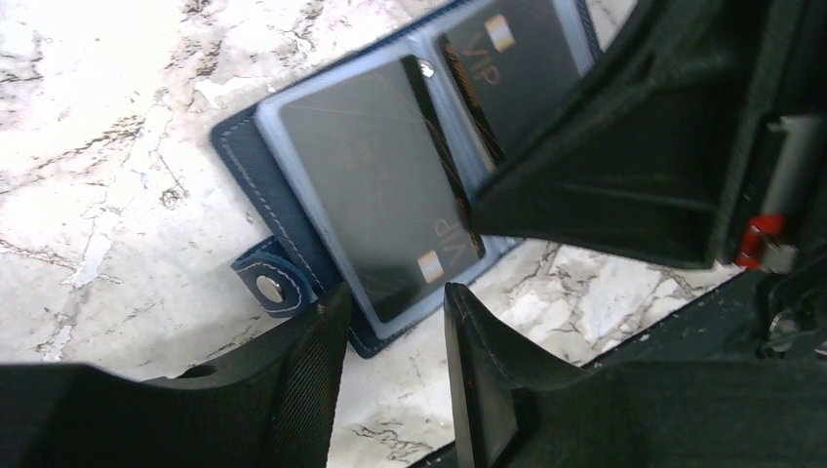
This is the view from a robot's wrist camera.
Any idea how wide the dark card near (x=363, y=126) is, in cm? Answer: 5 cm
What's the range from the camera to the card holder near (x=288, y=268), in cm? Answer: 14 cm
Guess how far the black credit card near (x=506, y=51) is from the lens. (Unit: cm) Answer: 16 cm
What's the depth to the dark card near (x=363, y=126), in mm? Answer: 148 mm
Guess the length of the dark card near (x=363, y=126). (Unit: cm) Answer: 8 cm
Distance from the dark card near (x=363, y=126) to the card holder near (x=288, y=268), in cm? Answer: 6 cm
